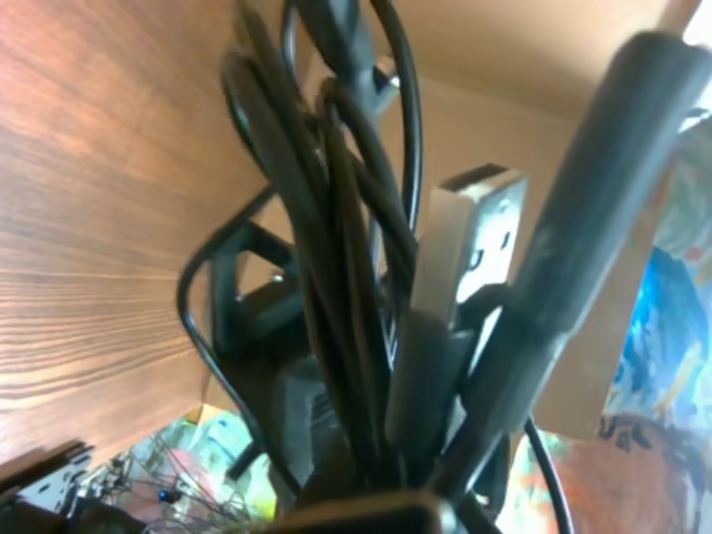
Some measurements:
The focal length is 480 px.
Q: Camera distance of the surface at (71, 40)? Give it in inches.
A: around 17.0 in
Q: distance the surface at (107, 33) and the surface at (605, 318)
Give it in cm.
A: around 93.3 cm
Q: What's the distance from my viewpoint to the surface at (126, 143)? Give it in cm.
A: around 54.2 cm
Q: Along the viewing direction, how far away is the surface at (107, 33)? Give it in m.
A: around 0.467 m
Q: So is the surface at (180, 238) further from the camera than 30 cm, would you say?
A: yes
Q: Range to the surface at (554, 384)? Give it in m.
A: around 0.943 m
